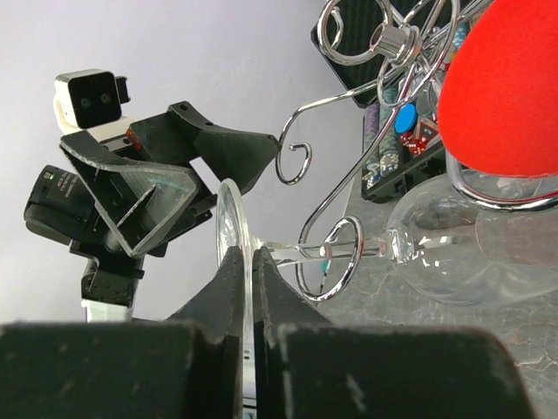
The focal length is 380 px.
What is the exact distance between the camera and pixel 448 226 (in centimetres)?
17.0

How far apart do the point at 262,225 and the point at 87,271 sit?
56.0 centimetres

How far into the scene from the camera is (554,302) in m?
0.41

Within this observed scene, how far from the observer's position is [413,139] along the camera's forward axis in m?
0.60

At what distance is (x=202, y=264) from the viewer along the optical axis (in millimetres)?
878

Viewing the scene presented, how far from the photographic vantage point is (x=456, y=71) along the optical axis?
0.387ft

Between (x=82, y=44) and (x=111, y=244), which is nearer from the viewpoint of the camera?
(x=111, y=244)

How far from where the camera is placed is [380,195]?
69.6 centimetres

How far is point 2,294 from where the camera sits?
0.76 metres

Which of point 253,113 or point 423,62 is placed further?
point 253,113

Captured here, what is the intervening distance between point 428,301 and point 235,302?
0.55 m

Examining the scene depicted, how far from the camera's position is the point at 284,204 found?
0.93 m

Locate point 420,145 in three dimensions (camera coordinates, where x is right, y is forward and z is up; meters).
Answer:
(0.217, 0.594, 0.098)

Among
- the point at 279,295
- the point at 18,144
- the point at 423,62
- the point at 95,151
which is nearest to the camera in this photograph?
the point at 279,295

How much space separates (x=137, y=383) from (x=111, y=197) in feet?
0.83

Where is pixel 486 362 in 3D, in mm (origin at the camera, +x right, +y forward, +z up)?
(18, 34, -13)

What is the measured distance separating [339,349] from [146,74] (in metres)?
0.87
